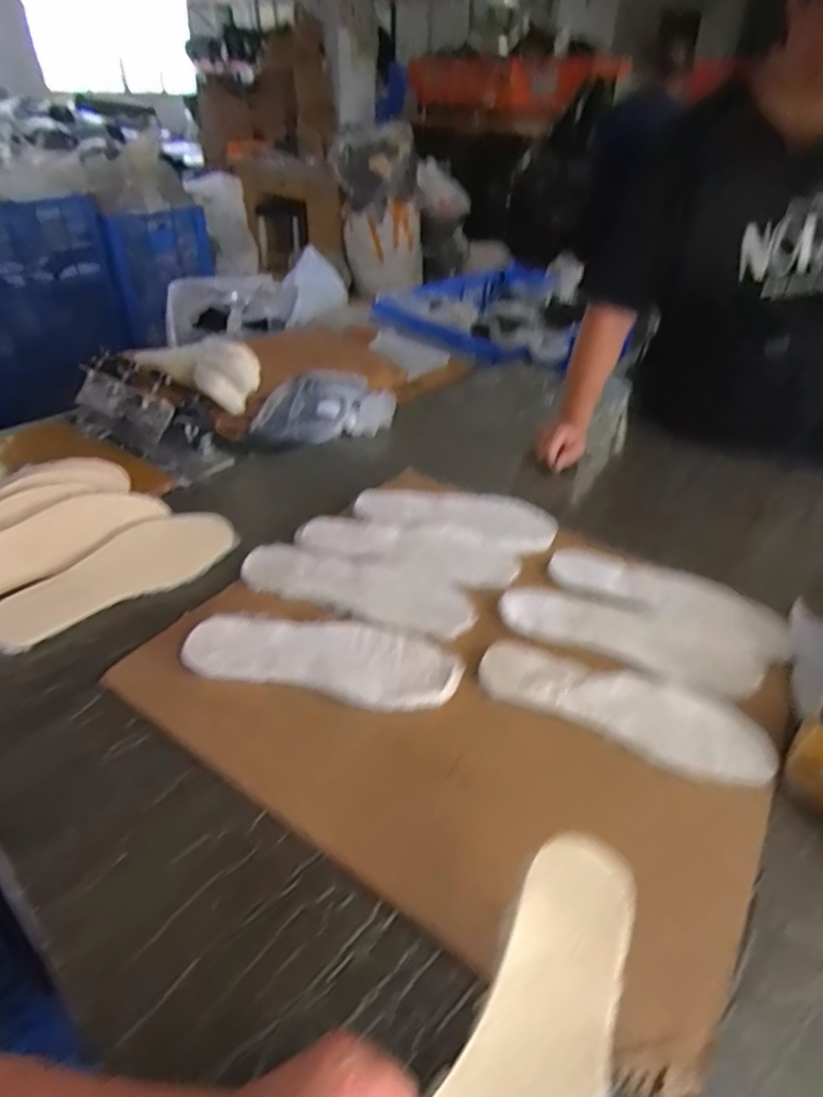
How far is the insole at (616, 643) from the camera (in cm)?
68.9
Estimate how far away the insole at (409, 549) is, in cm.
80.5
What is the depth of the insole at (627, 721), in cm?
61.5
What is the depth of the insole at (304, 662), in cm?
64.4
